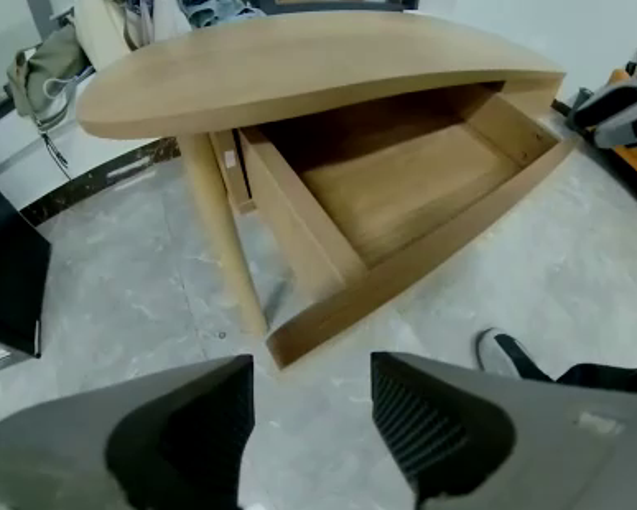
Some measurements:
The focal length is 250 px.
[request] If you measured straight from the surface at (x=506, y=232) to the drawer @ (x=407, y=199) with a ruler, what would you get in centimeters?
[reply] Just about 62.5 centimeters.
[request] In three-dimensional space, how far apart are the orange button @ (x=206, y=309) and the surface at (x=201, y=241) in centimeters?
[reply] I can't answer that: there isn't an orange button in the photo.
